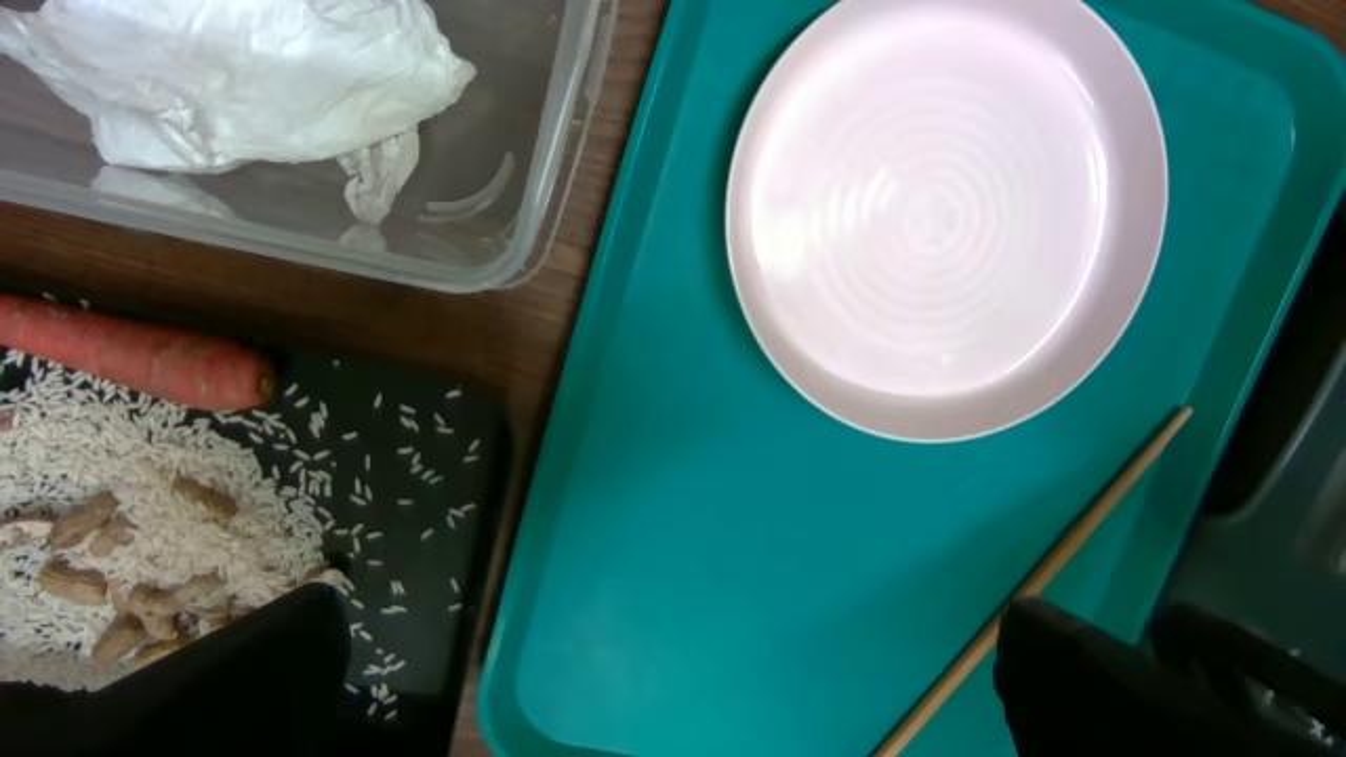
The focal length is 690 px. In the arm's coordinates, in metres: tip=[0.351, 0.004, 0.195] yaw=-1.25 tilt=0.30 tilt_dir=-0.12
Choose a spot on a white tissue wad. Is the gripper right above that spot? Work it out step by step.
White tissue wad: pixel (213, 85)
Spot straight below the gripper: (611, 375)
Gap right in the image ≈ -0.128 m
Gap up in the image ≈ 0.104 m
Image right, in the arm's axes = (cos(yaw), sin(yaw)) = (cos(-1.25), sin(-1.25)) = (0.315, -0.949)
Image up, in the arm's axes = (-sin(yaw), cos(yaw)) = (0.949, 0.315)
Move = gap right · image right + gap up · image up = -0.128 · (0.315, -0.949) + 0.104 · (0.949, 0.315) = (0.058, 0.154) m
Goal = tip + move = (0.351, 0.004) + (0.058, 0.154) = (0.409, 0.158) m
Length of the move = √(0.058² + 0.154²) = 0.165 m
Lined up (within 0.02 m)? 0.165 ≥ 0.02, so no
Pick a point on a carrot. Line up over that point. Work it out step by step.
Carrot: pixel (190, 369)
Spot straight below the gripper: (611, 375)
Gap right in the image ≈ -0.152 m
Gap up in the image ≈ 0.009 m
Image right, in the arm's axes = (cos(yaw), sin(yaw)) = (cos(-1.25), sin(-1.25)) = (0.315, -0.949)
Image up, in the arm's axes = (-sin(yaw), cos(yaw)) = (0.949, 0.315)
Move = gap right · image right + gap up · image up = -0.152 · (0.315, -0.949) + 0.009 · (0.949, 0.315) = (-0.039, 0.147) m
Goal = tip + move = (0.351, 0.004) + (-0.039, 0.147) = (0.312, 0.151) m
Length of the move = √((-0.039)² + 0.147²) = 0.152 m
Already lined up (within 0.02 m)? 0.152 ≥ 0.02, so no
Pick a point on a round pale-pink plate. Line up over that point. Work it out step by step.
Round pale-pink plate: pixel (947, 211)
Spot straight below the gripper: (611, 375)
Gap right in the image ≈ 0.143 m
Gap up in the image ≈ 0.071 m
Image right, in the arm's axes = (cos(yaw), sin(yaw)) = (cos(-1.25), sin(-1.25)) = (0.315, -0.949)
Image up, in the arm's axes = (-sin(yaw), cos(yaw)) = (0.949, 0.315)
Move = gap right · image right + gap up · image up = 0.143 · (0.315, -0.949) + 0.071 · (0.949, 0.315) = (0.112, -0.113) m
Goal = tip + move = (0.351, 0.004) + (0.112, -0.113) = (0.463, -0.109) m
Length of the move = √(0.112² + (-0.113)²) = 0.159 m
Already lined up (within 0.02 m)? 0.159 ≥ 0.02, so no
